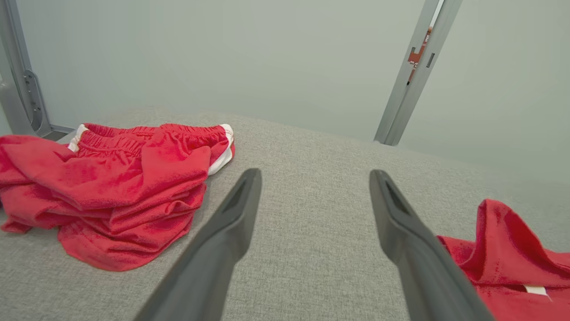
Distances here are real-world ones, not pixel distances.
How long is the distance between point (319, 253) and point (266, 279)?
5.2cm

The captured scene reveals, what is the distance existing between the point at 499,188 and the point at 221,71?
2.144 ft

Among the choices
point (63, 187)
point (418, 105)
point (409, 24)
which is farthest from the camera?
point (418, 105)

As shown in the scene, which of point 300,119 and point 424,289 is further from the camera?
point 300,119

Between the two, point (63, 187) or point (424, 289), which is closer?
point (424, 289)

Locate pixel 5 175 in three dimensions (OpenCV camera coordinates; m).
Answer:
(-0.216, 0.011, 0.216)

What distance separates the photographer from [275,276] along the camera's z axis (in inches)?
8.30

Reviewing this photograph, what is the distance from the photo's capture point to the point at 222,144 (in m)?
0.308

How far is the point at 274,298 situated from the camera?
0.197 m

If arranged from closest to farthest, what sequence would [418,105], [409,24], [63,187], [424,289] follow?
[424,289], [63,187], [409,24], [418,105]

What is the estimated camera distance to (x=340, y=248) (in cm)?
24.1

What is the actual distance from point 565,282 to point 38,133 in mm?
1171

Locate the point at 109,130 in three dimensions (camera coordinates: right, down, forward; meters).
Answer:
(-0.197, -0.034, 0.319)

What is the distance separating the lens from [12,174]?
217 mm

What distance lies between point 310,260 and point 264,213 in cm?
6.4

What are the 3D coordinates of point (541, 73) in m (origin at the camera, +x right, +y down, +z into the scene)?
(0.650, -0.222, 0.626)

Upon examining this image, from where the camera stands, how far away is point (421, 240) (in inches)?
2.78

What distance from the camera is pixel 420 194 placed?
12.99 inches

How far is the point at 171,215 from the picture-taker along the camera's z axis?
21.9 cm

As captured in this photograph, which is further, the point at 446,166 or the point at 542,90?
the point at 542,90

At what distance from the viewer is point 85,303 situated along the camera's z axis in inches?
7.10

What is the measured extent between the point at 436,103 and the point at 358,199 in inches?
21.68

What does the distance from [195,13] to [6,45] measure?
49.9 cm
